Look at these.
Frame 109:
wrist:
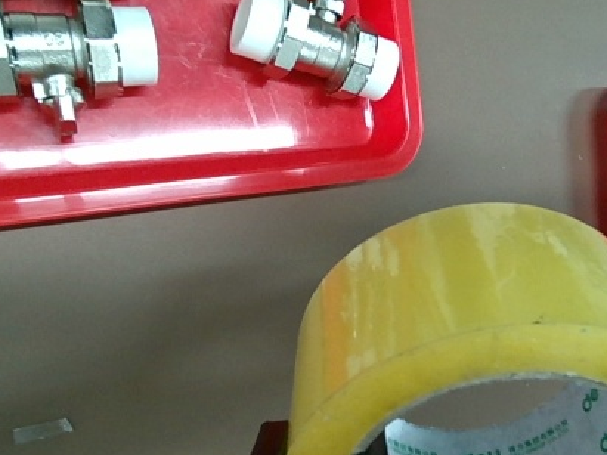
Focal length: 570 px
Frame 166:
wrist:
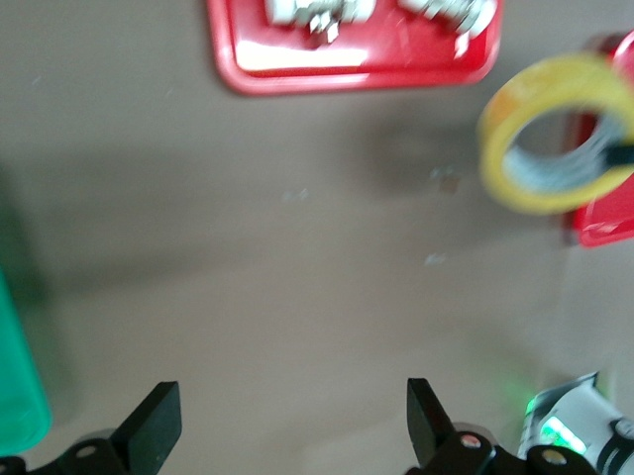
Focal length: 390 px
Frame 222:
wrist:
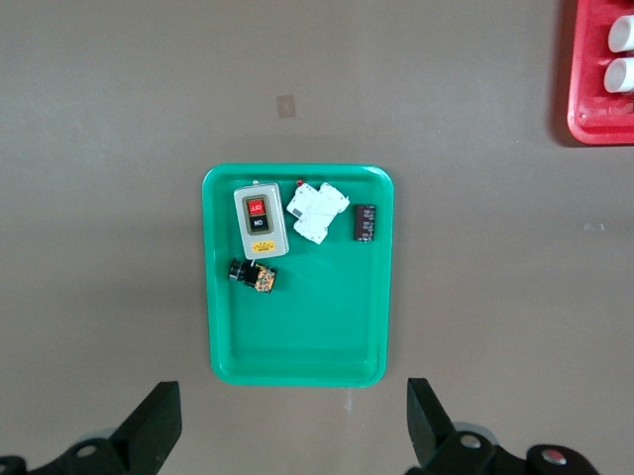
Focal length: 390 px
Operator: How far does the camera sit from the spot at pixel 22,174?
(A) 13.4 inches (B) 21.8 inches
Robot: B
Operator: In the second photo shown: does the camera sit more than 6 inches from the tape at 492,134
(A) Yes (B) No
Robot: A
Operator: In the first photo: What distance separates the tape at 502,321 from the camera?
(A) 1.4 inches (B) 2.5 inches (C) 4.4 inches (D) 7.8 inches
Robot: C
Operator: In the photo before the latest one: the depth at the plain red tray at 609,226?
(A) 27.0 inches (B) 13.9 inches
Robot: A
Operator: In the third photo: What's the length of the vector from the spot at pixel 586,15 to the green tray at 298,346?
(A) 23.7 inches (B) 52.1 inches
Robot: A
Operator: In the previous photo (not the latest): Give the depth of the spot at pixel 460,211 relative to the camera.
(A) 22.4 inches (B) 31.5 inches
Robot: A
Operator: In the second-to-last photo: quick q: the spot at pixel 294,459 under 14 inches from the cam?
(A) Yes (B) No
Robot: B
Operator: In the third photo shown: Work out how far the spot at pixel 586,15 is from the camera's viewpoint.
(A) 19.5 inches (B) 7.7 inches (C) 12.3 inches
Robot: A
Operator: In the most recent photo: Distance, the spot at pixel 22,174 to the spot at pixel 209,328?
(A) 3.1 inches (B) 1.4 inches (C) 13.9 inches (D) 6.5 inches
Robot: C
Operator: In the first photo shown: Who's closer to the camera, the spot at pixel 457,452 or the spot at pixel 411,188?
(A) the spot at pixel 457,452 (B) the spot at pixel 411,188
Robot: A
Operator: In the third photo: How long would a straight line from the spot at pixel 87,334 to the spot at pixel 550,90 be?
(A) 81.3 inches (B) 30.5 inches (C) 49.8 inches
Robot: B
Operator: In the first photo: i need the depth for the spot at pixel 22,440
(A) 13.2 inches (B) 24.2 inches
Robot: A
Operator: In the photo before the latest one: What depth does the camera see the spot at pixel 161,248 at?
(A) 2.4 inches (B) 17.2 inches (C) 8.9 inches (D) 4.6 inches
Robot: B
